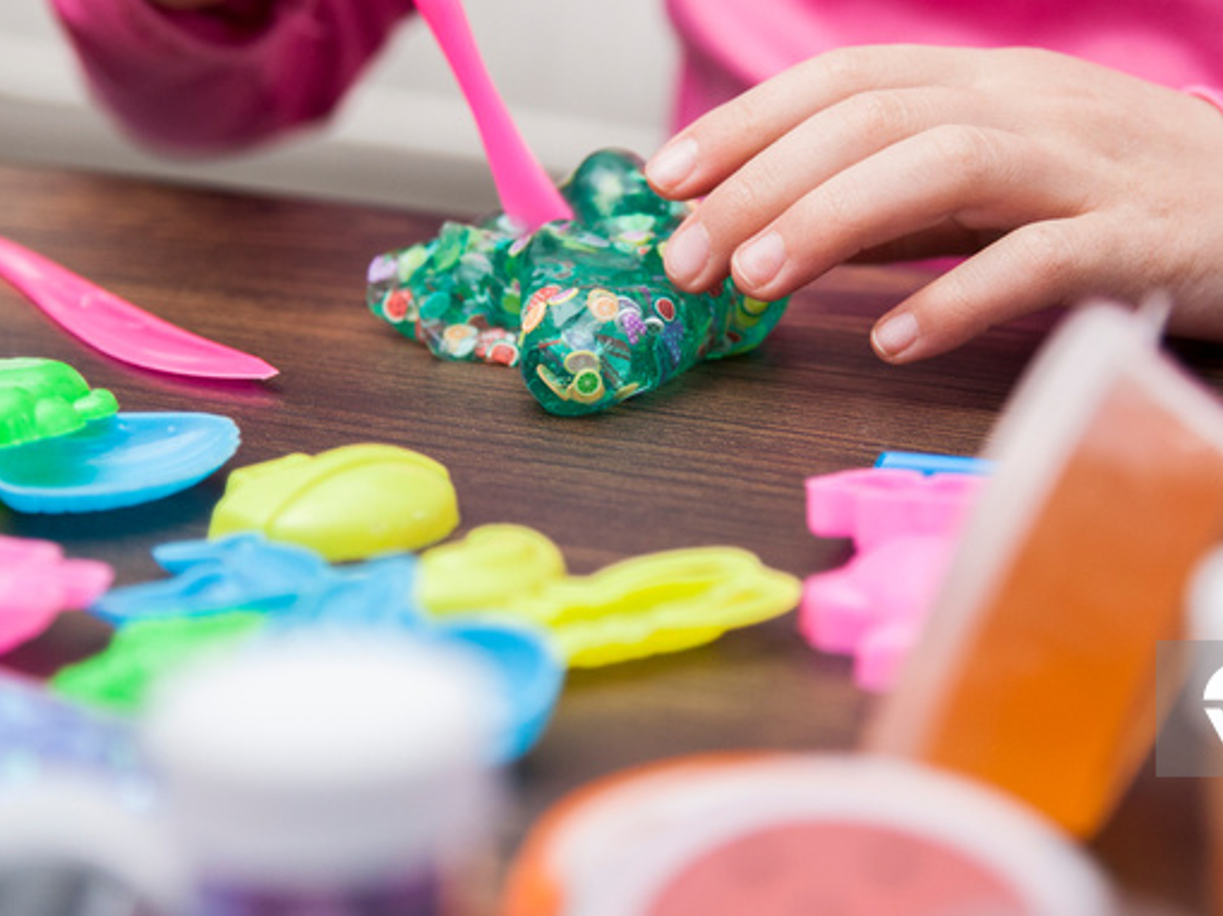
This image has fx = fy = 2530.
The straight-line distance between the pink plastic spoon at <471, 70> and the light green plastic toy at <607, 593> is eighteen centimetres.
Between the orange plastic container at <1070, 571> and the point at <428, 346>, the distance is twenty-one centimetres.
Of the pink plastic spoon at <471, 70> and the point at <1056, 687>, the one with the larger depth is the pink plastic spoon at <471, 70>.
Between the orange plastic container at <1070, 571> and the light green plastic toy at <607, 593>, the one closer to the camera is the orange plastic container.
Between the white jar lid at <322, 756> and the point at <1044, 248>, the object deeper in the scene is the point at <1044, 248>.
A string stretched from the point at <1056, 687> to the white jar lid at <322, 756> would measure ten centimetres.
The point at <428, 346> is at a depth of forty-nine centimetres.
The image puts the point at <720, 255> at a depth of forty-seven centimetres.
